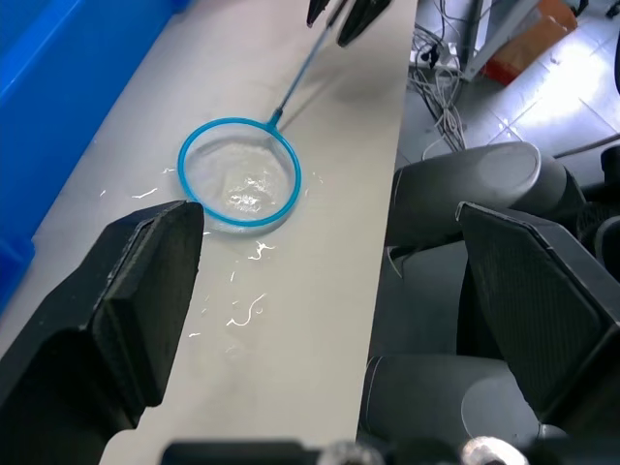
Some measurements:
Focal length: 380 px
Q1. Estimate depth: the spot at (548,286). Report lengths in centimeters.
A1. 6.5

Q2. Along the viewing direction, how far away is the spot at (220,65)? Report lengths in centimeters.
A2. 28.9

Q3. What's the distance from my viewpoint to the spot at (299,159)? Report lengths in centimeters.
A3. 26.4

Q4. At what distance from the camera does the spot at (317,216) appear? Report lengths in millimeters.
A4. 248

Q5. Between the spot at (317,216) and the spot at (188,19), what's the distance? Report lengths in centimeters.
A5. 20.2

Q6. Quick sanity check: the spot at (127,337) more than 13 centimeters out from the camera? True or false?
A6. false

